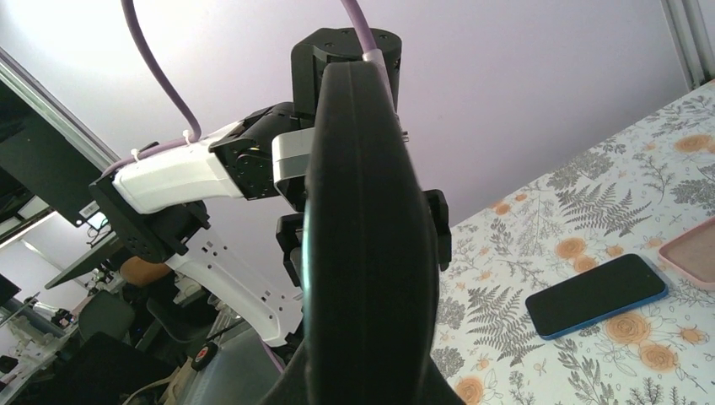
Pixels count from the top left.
**am i right that point (565, 217) is further from camera than point (572, 356)**
Yes.

**Which has more distance from the camera: point (502, 252) or point (584, 116)? Tell me briefly.**
Point (584, 116).

**Where along the depth axis is point (100, 89), counting from the camera? No need to be exact. Tell me briefly.**
Roughly 693 mm.

**Estimate the distance from the camera to point (99, 315). No need to be exact. Tell me briefly.**
Its depth is about 1822 mm.

**how far away is point (175, 278) from the camera in this shot
No need to be exact. Tell me briefly.**
Approximately 1456 mm.

